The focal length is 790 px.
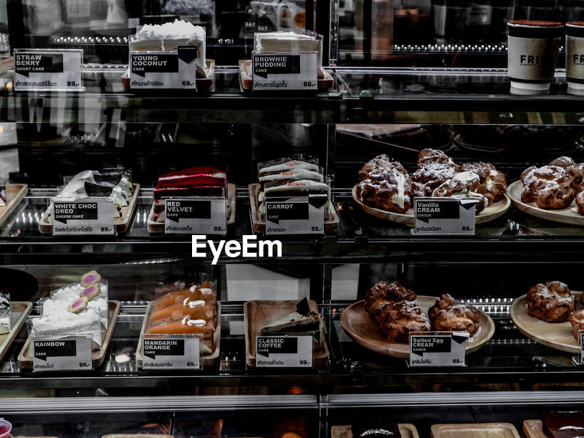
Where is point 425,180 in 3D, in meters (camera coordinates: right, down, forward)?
(0.47, -0.13, 2.75)

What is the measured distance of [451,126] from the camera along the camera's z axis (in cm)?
320

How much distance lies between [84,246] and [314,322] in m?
0.81

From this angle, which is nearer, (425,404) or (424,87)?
(424,87)

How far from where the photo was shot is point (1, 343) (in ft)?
8.99

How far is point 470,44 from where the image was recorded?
10.3ft

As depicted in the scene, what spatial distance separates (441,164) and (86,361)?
55.1 inches

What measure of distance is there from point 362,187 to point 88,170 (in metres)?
1.02

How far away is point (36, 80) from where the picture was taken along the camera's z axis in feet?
7.67

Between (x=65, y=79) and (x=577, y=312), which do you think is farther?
(x=577, y=312)

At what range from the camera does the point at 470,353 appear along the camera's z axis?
2.77 meters

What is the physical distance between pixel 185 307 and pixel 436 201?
100cm

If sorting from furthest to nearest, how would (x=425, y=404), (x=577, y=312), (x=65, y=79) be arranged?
(x=425, y=404) > (x=577, y=312) > (x=65, y=79)

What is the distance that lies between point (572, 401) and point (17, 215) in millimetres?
2374

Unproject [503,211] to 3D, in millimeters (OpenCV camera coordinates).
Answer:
(739, -25, 2748)

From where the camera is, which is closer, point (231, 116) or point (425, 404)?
point (231, 116)

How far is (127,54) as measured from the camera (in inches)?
118

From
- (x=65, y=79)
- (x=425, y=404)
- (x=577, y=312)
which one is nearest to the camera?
(x=65, y=79)

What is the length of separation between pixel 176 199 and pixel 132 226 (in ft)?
0.82

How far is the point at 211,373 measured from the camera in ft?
8.62

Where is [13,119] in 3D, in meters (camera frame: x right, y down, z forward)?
(-0.80, -0.29, 2.31)

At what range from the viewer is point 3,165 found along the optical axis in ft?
10.2

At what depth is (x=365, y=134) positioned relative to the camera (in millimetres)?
3167
